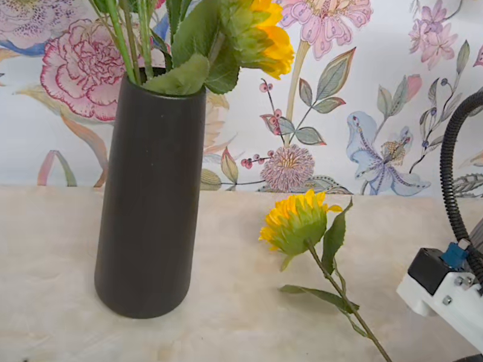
<question>In the robot's view, is the black vase wider than 18 cm? Answer in JSON.</question>
<answer>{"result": false}</answer>
<question>Which horizontal direction must the black vase itself travel to be centred in the picture? Answer in JSON.</question>
<answer>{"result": "right"}</answer>
